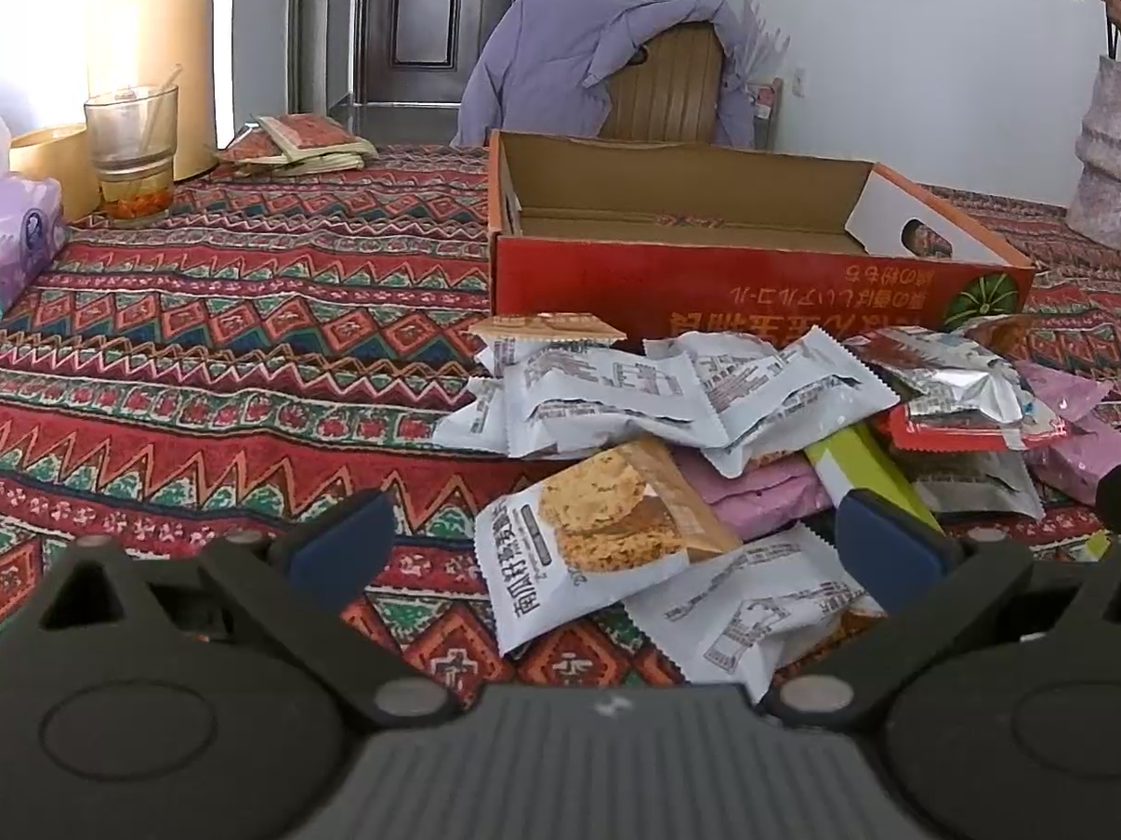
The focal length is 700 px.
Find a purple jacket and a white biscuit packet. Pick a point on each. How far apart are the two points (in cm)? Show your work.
Purple jacket: at (543, 68), depth ≈ 121.2 cm
White biscuit packet: at (564, 400), depth ≈ 25.1 cm
Offset in the image plane ≈ 51.1 cm
Depth offset = 121.2 - 25.1 = 96.1 cm
Distance = sqrt(offset in the image plane^2 + depth offset^2) = sqrt(51.1^2 + 96.1^2) = 108.8 cm
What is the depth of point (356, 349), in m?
0.341
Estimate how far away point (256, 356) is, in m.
0.322
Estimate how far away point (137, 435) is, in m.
0.254
